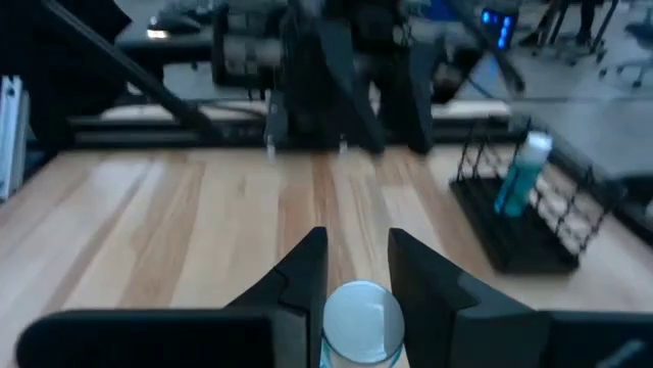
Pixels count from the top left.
Q1. If a detector's box for the small bottle seen at (513, 197) landed squarely on the white cap seen at (363, 317), is the box displaced to the right or left of where it belongs?
A1. Left.

Q2. Ranked by vertical place in the image, with rank 1 nearest the top edge, which of the small bottle seen at (513, 197) or the white cap seen at (363, 317) has the higher-numbered rank?
A2. The white cap.

Q3. Gripper shoves the small bottle seen at (513, 197) sideways, camera view: which way does it go, right or left?
A3. Right.

